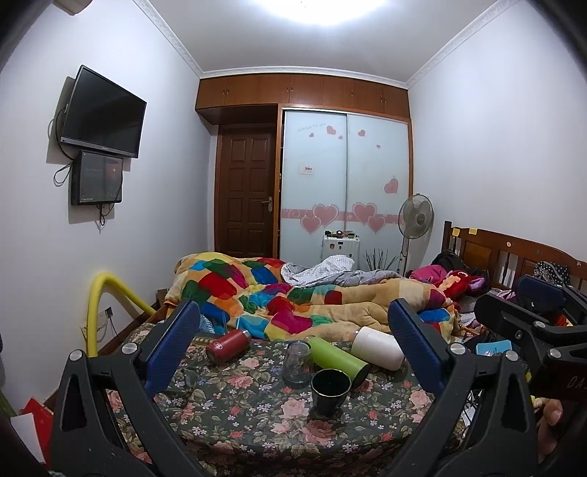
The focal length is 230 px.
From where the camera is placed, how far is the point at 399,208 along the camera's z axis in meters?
2.373

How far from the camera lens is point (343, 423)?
1.019 ft

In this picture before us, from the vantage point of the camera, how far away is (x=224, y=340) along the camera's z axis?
0.498m

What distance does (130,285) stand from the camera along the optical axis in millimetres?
1313

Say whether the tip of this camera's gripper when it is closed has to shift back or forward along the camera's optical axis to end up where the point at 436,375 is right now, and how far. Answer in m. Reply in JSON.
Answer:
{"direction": "back", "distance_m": 0.067}

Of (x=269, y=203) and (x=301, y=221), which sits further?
(x=269, y=203)

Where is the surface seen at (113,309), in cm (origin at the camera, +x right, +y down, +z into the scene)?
(-122.0, 49.1, 109.2)

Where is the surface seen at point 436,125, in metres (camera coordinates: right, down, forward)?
(1.388, -1.085, 1.691)

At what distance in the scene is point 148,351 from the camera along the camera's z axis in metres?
0.070

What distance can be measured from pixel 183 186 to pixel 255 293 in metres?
1.741

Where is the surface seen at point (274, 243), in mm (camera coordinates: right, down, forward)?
(-221, 73, 2413)

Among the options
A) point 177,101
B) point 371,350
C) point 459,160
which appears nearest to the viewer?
point 371,350

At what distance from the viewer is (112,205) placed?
111.3 centimetres

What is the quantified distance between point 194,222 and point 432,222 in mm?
2669

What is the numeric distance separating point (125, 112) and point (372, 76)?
8.492 ft

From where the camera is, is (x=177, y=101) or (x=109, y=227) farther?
(x=177, y=101)

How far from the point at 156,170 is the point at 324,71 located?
2099mm

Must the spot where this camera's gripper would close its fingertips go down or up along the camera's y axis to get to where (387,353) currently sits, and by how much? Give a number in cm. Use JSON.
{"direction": "down", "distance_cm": 23.3}

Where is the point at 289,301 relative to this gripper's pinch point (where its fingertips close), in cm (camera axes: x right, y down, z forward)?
(-2.6, 26.8, 88.7)

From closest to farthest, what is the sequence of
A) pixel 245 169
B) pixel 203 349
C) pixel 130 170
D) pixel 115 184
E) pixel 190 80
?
pixel 203 349
pixel 115 184
pixel 130 170
pixel 190 80
pixel 245 169

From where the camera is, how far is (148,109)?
1.313m

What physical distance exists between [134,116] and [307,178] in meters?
1.786

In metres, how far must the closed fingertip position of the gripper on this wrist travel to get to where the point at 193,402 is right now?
0.428

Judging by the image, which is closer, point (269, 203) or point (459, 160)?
point (459, 160)

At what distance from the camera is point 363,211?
2.389m

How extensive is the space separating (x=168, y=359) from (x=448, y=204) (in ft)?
7.029

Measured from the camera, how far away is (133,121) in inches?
43.15
